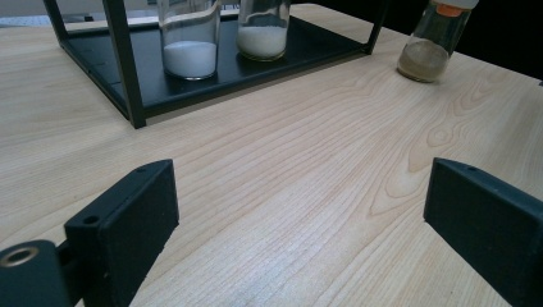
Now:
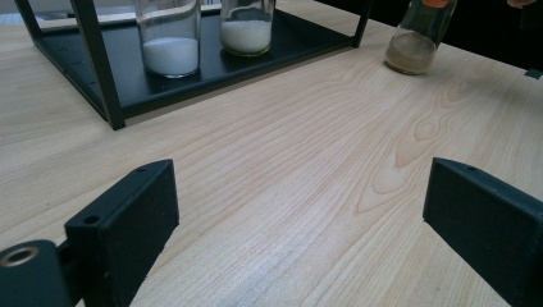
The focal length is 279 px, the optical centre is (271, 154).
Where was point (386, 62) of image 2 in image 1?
[398, 69]
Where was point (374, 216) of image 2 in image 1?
[387, 219]
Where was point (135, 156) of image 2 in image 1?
[155, 154]
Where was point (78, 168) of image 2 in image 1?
[102, 163]
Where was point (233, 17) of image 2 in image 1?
[250, 22]
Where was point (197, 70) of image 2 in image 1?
[215, 73]
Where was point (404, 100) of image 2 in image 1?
[416, 107]
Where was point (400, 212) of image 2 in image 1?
[413, 217]
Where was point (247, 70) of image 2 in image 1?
[263, 75]
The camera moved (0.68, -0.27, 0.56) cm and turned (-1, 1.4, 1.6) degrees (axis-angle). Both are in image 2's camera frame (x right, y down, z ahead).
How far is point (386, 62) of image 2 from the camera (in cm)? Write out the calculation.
Same point in image 1: (398, 69)
Lens distortion: small
Without the rotation = (398, 69) rotated by (1, -1.4, -1.6) degrees = (388, 61)
Parallax in x = 388 − 386 = 2 px, too small to triangulate
Depth by eye ≈ 41.8 cm
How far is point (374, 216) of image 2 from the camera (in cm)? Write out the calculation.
Same point in image 1: (387, 219)
Lens distortion: small
Without the rotation = (387, 219) rotated by (1, -1.4, -1.6) degrees = (380, 210)
Parallax in x = 380 − 374 = 6 px, too small to triangulate
Depth by eye ≈ 18.8 cm
